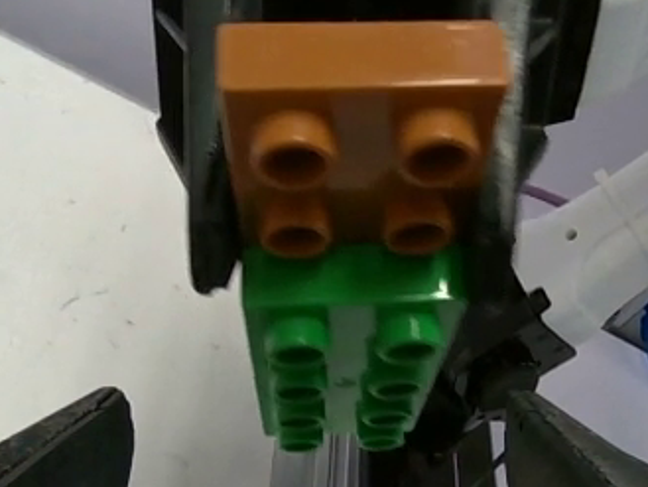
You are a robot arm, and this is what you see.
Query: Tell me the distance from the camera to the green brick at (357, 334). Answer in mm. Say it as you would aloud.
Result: One hundred fourteen millimetres.
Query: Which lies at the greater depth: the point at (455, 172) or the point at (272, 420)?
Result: The point at (272, 420).
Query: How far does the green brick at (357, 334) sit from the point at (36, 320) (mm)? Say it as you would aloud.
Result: Three hundred sixty-seven millimetres.
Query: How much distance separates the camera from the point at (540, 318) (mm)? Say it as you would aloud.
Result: Four hundred nineteen millimetres.
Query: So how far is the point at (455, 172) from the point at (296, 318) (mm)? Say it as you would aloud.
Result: Thirty-two millimetres.
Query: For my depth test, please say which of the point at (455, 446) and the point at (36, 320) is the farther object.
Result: The point at (455, 446).
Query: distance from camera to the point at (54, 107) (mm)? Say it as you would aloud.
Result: Five hundred eighty-five millimetres.
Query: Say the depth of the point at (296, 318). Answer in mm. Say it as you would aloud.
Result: One hundred nine millimetres.
